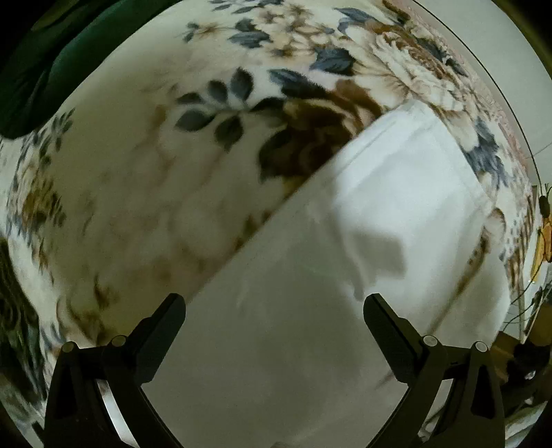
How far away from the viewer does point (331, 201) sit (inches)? ~6.4 inches
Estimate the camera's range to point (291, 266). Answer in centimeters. ~16.5 centimeters
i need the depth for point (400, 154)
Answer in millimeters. ~166 millimeters
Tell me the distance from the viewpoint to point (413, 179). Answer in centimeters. ~16.8 centimeters
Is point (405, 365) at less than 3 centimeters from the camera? nope
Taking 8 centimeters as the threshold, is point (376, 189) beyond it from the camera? yep
